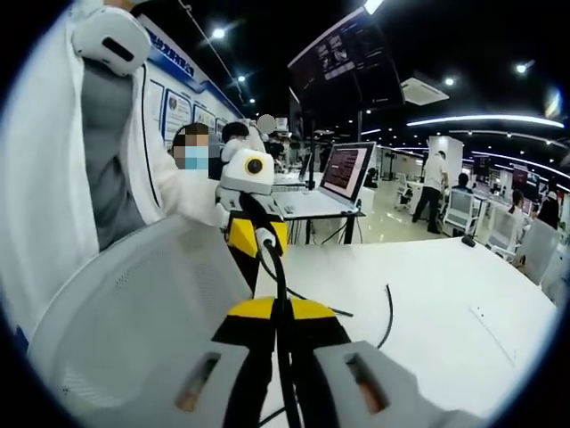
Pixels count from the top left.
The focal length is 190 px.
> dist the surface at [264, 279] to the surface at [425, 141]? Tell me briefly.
Approximately 576.2 centimetres.
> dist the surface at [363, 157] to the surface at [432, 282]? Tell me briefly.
Approximately 47.2 centimetres.
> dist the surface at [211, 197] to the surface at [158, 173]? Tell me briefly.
Approximately 12.5 centimetres.
